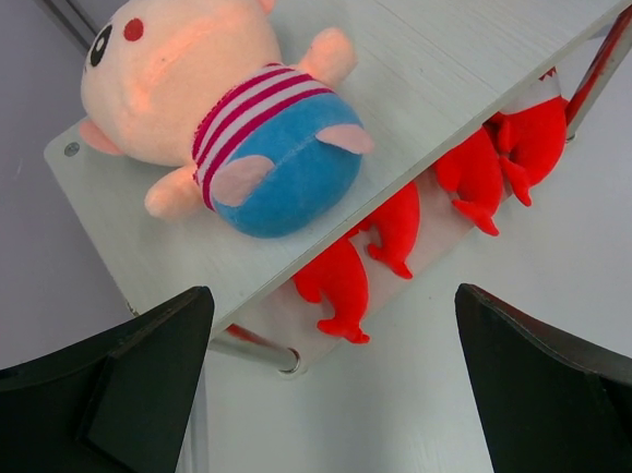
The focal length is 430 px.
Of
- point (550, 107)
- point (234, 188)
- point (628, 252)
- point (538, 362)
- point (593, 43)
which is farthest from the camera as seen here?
point (593, 43)

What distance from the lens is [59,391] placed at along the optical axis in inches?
2.74

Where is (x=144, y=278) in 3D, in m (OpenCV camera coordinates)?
(-0.105, 0.026, 0.265)

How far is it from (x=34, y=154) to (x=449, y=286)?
0.524m

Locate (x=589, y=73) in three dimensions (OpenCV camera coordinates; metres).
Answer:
(0.298, -0.177, 0.451)

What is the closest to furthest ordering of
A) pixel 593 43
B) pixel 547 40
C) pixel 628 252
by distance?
pixel 547 40, pixel 628 252, pixel 593 43

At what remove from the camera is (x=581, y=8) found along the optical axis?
0.280m

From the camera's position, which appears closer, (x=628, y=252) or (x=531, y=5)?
(x=531, y=5)

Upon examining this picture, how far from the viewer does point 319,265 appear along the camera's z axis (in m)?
0.483

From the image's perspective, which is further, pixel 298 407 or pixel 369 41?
pixel 298 407

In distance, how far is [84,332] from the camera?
493mm

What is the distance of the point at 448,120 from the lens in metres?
0.267

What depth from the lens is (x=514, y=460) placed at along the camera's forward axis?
0.327 feet

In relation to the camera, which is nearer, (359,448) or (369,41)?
(369,41)

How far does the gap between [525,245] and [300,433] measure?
1.280 ft

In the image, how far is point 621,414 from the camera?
61mm

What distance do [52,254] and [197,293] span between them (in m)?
0.416

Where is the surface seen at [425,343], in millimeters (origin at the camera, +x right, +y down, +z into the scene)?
(143, 141, 551)

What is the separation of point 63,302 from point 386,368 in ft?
1.280

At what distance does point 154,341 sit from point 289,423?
492 millimetres

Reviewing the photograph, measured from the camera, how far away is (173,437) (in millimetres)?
115

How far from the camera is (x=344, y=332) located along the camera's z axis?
475 millimetres

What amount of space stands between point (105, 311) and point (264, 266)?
1.230 ft
